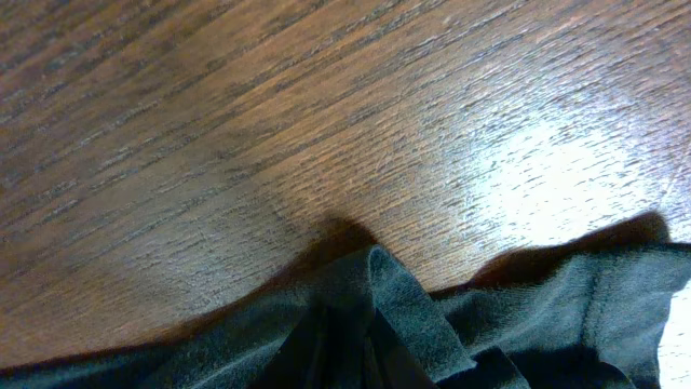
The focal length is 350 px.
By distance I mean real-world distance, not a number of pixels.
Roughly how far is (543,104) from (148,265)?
3.83 inches

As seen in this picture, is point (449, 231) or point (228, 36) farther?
point (449, 231)

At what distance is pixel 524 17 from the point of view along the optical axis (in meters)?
0.064

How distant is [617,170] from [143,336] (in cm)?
12.9

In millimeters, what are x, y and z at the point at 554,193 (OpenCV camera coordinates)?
(50, 0, 83)

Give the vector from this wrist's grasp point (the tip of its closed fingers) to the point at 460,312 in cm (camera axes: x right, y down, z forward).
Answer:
(3.2, -0.2, 0.0)

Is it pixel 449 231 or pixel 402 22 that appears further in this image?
pixel 449 231

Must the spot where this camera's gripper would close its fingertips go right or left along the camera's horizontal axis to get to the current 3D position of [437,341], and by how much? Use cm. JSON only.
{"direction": "right", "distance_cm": 2.6}

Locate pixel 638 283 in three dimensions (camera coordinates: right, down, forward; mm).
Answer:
(78, 24, 91)

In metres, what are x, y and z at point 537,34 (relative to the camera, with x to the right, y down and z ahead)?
(0.036, -0.030, 0.065)

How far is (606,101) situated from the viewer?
72 millimetres

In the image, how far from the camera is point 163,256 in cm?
8.5

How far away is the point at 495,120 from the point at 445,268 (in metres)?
0.040

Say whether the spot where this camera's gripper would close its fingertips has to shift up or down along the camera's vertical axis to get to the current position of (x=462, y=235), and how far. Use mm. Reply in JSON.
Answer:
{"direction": "up", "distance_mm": 25}

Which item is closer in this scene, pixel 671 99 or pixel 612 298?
pixel 671 99

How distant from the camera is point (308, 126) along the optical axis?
7.1 cm

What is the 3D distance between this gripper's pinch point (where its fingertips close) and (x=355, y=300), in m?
0.018

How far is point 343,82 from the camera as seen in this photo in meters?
0.068

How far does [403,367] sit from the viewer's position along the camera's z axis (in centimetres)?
6.0

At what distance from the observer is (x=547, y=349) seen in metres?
0.104

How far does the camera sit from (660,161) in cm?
8.0

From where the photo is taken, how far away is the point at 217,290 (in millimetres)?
91

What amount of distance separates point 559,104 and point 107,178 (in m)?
0.097
